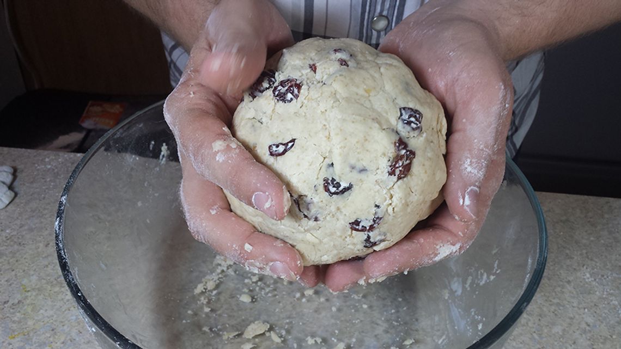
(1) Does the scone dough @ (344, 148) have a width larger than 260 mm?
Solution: No
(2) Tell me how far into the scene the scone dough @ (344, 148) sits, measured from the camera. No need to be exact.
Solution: 512 mm
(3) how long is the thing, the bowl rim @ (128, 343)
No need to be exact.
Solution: 281 mm
